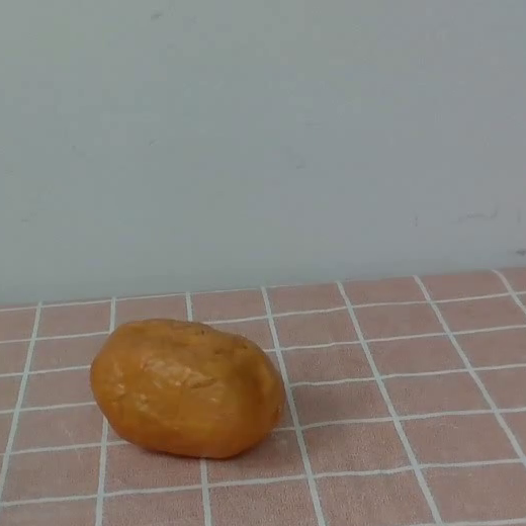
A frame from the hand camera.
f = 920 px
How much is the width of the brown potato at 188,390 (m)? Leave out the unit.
0.055
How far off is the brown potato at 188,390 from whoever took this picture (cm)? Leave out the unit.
36.7
